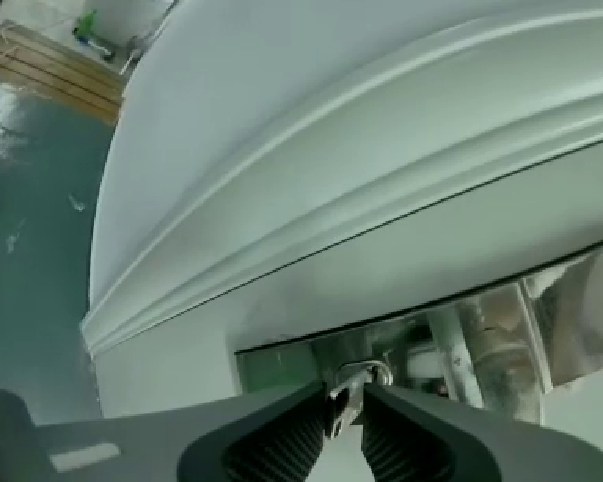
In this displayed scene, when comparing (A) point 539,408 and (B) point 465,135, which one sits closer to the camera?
(A) point 539,408

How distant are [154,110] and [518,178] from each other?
0.336m

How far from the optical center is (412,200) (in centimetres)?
13.5

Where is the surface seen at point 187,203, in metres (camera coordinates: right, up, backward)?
(-0.143, 0.048, -0.293)

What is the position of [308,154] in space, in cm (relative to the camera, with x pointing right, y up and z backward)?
(0.5, 6.9, -18.7)

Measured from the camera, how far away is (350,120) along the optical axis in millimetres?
167

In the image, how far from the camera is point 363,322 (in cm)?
14.5

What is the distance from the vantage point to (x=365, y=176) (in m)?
0.155

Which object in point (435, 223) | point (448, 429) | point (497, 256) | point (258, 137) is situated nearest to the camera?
point (448, 429)

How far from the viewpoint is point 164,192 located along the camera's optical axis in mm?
315

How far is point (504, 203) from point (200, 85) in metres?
0.281

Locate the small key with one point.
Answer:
[352, 387]

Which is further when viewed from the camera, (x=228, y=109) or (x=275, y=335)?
(x=228, y=109)

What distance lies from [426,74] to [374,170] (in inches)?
3.23

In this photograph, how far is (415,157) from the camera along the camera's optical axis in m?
0.135

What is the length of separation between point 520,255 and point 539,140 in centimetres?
7.2

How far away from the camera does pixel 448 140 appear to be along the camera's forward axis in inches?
4.89

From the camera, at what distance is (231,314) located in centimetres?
23.8

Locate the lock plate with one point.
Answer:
[592,311]
